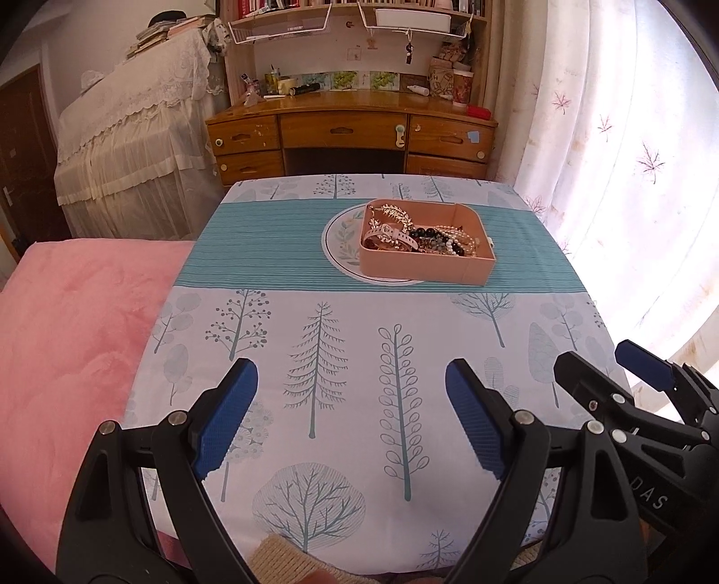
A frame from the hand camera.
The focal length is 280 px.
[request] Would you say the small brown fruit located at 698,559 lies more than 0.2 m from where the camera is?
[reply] This image doesn't seem to have a small brown fruit in it.
